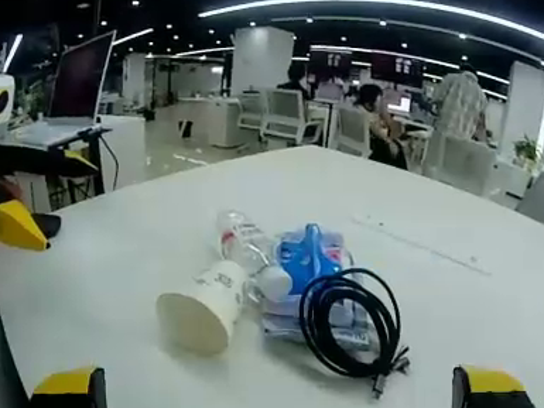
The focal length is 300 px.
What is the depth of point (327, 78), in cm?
334.9
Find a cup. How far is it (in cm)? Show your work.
Pixel: (197, 314)
Opposite edges: (192, 280), (228, 344)
Span in pixels = sqrt((228 - 192)^2 + (344 - 280)^2) = 73 px
Real span: about 6.5 cm
Distance from the camera = focal length * real span / span in pixels = 300 * 6.5 / 73 = 26.7 cm
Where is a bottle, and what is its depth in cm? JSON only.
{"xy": [247, 246], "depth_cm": 34.9}
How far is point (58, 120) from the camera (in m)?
0.637
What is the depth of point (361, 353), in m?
0.279
